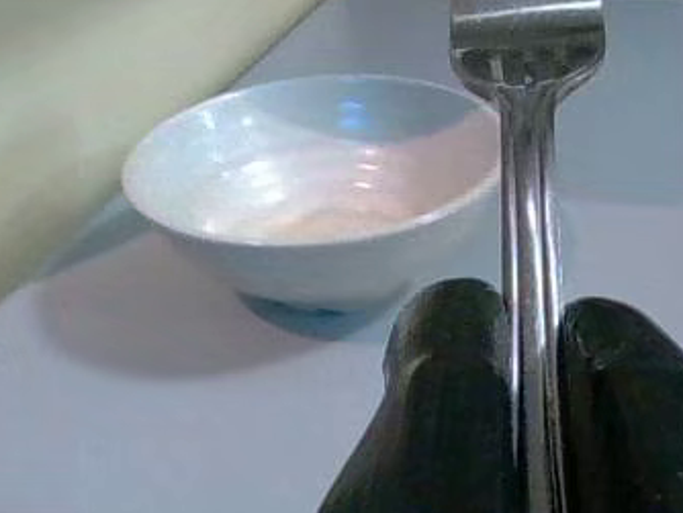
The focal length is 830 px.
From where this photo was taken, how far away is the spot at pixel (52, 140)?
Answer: 439 mm
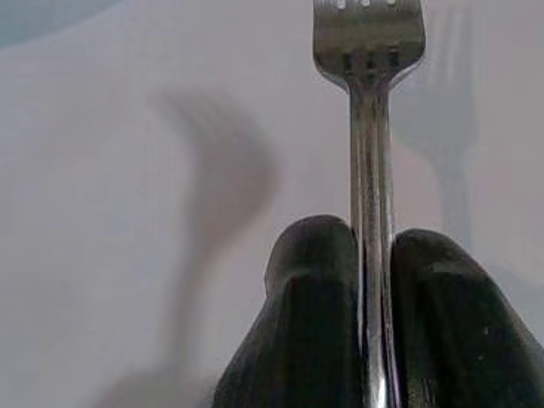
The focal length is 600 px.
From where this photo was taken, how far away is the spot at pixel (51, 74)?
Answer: 186 mm
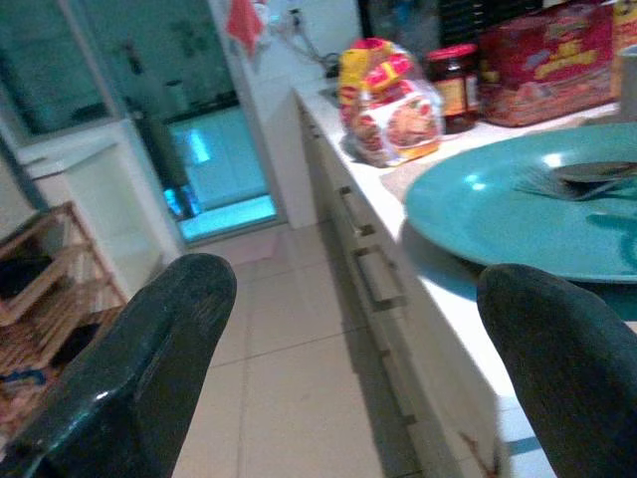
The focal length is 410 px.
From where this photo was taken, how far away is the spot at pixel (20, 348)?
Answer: 1132 mm
